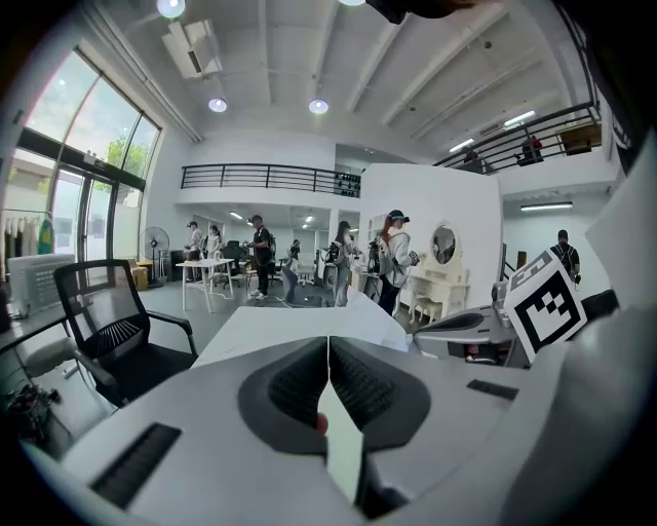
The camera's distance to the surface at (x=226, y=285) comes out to 3.79 meters.
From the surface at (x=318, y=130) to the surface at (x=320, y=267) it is 5.02 meters.
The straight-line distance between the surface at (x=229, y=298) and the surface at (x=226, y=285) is 1.05 meters.
